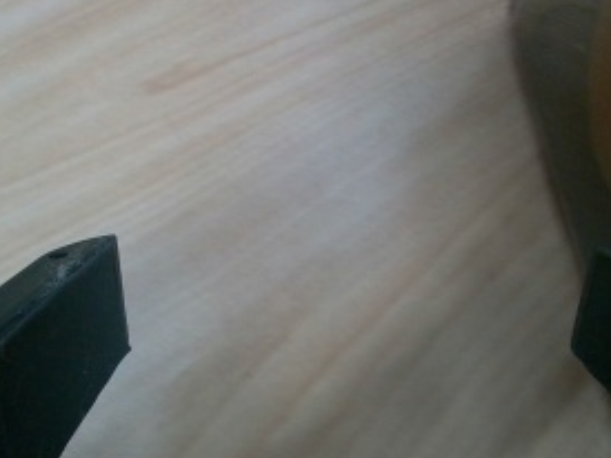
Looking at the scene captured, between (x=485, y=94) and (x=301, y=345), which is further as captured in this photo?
(x=485, y=94)

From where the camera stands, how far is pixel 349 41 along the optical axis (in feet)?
0.58

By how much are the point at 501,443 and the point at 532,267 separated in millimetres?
51

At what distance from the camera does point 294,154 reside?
6.00 inches

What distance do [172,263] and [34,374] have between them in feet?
0.22

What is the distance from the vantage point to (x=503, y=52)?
0.18 metres

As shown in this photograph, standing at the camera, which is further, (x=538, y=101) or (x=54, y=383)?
(x=538, y=101)

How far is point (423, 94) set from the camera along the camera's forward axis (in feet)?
0.55

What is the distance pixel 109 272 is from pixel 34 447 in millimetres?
31

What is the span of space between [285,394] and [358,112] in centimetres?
9.3

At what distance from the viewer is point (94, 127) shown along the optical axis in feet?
0.50

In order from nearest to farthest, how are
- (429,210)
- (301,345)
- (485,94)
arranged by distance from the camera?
(301,345) → (429,210) → (485,94)

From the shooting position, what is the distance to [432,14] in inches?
7.28

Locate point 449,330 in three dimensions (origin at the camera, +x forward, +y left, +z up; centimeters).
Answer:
(13.1, -4.0, -2.8)

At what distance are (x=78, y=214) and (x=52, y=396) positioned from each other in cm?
7.8

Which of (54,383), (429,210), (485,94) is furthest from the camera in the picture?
(485,94)

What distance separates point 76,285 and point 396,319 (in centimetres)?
8.4

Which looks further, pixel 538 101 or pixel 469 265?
pixel 538 101

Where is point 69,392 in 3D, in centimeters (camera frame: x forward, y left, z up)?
(7.5, 3.7, -2.6)

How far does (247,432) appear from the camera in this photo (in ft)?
0.38

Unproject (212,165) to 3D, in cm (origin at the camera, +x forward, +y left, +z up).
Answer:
(14.8, 2.9, 1.9)

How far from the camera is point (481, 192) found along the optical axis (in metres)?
0.15

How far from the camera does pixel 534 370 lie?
128mm
